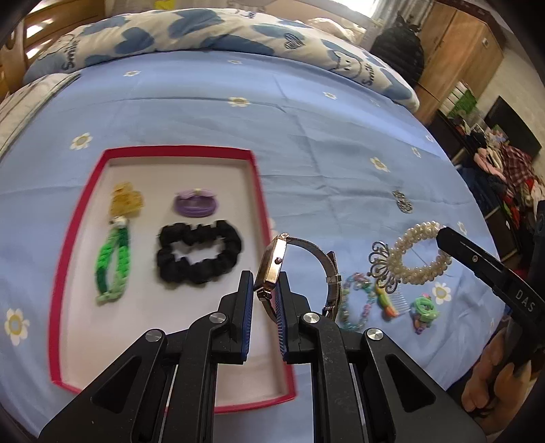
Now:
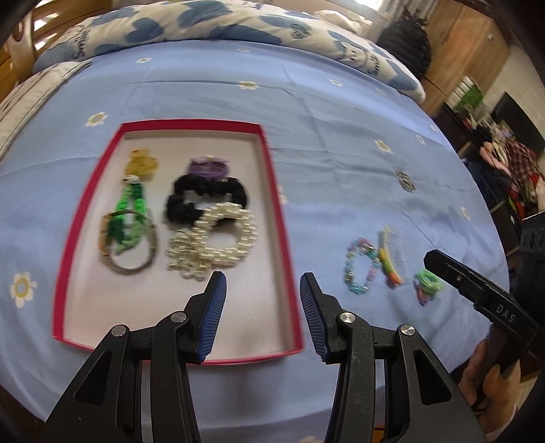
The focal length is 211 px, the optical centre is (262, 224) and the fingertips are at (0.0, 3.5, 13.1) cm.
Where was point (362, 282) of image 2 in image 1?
[357, 320]
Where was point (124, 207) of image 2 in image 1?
[109, 252]
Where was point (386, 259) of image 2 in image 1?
[382, 292]
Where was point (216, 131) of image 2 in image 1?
[204, 157]
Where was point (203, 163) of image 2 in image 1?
[191, 197]
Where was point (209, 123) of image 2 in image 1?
[197, 149]
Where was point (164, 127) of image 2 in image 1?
[149, 154]
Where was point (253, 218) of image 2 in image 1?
[245, 263]
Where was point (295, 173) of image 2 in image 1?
[288, 204]
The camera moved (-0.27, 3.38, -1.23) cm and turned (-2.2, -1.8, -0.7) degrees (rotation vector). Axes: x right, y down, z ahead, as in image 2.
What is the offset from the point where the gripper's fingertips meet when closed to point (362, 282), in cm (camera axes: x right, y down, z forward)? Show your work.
Match in image 1: (357, 320)
Lens distortion: too large to triangulate
Depth ≈ 21.6 cm
Right of the camera ≈ 11.5 cm
Down from the camera ≈ 6.6 cm
From the fingertips = (right, down, depth) - fingertips = (11.5, 6.6, 21.6) - (0.0, 3.5, 13.1) = (11.5, 3.1, 8.5) cm
Is that point where the fingertips would close? no
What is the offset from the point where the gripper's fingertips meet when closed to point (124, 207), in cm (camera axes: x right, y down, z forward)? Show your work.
Match in image 1: (109, 252)
Lens distortion: too large to triangulate
Depth ≈ 18.7 cm
Right of the camera ≈ -14.6 cm
Down from the camera ≈ -1.9 cm
From the fingertips = (right, down, depth) - fingertips = (-14.6, -1.9, 18.7) - (0.0, 3.5, 13.1) = (-14.6, -5.4, 5.6) cm
Is that point where the fingertips would close? no
